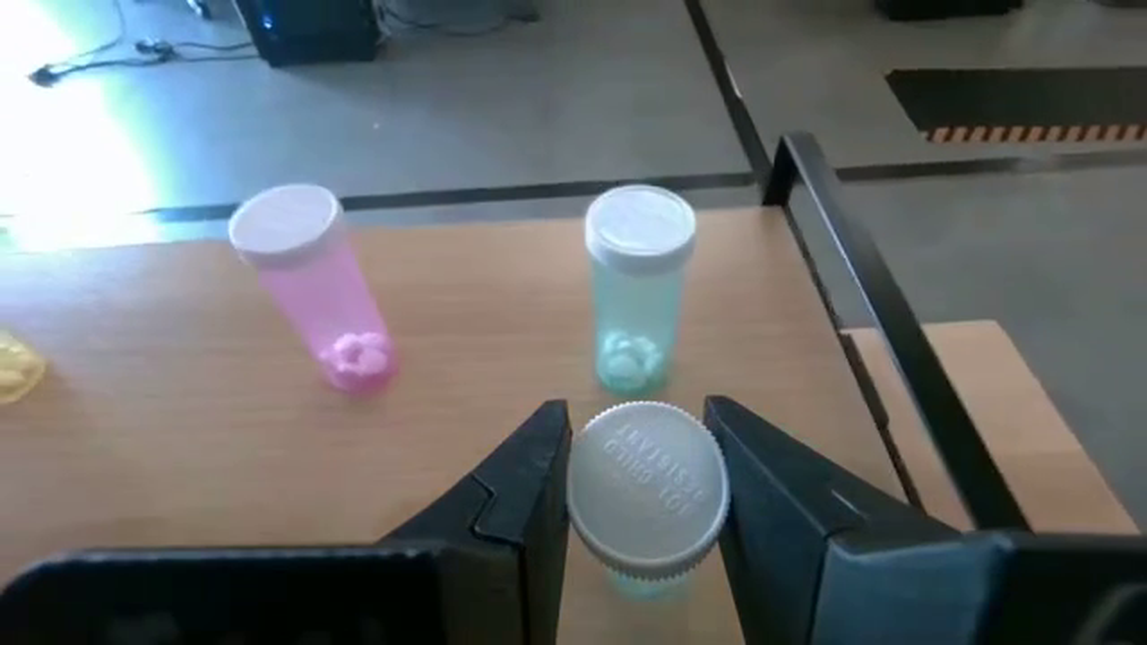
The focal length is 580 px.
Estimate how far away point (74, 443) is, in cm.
17.8
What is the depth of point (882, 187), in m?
1.842
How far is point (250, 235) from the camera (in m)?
0.138
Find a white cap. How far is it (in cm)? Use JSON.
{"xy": [647, 486], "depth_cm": 8.8}
